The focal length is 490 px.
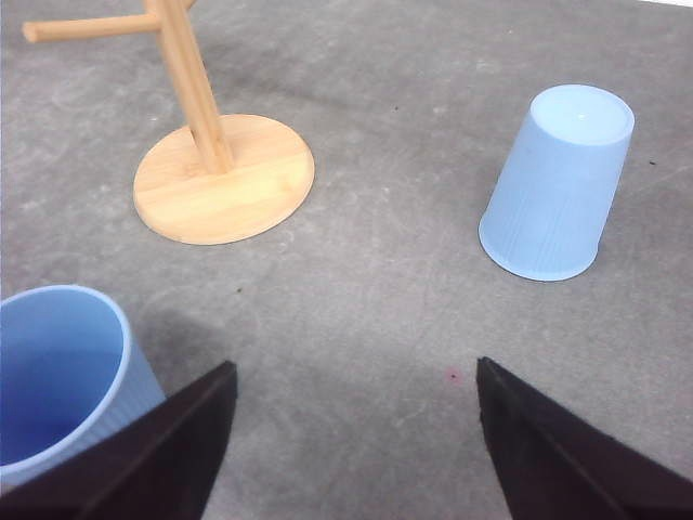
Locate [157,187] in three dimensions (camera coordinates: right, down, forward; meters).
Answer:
(-0.163, -0.058, 0.403)

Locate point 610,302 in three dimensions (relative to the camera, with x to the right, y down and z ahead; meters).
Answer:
(0.170, 0.030, 0.330)

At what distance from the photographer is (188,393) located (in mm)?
104

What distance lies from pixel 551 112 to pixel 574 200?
54 millimetres

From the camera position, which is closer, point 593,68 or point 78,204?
point 78,204

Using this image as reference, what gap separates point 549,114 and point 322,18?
402 mm

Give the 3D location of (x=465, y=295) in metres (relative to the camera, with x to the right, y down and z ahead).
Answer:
(0.076, 0.025, 0.339)

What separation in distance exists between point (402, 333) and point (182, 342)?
146mm

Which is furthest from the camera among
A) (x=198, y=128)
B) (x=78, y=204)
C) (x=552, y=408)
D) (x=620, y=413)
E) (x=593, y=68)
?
(x=593, y=68)

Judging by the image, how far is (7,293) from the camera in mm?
360

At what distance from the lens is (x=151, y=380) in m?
0.234

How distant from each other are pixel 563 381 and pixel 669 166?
23.0 centimetres

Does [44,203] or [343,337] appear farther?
[44,203]

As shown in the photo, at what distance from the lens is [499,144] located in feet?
1.426

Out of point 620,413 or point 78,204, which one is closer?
point 620,413

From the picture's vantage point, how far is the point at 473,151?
43.1 centimetres

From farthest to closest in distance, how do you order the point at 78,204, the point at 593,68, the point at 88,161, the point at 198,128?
the point at 593,68 > the point at 88,161 > the point at 78,204 > the point at 198,128

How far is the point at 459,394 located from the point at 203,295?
0.189 meters

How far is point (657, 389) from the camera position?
0.291 m

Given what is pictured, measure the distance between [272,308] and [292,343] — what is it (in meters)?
0.033

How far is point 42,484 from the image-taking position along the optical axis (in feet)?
0.237

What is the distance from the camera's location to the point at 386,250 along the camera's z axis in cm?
36.7

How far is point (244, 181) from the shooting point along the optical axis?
401mm
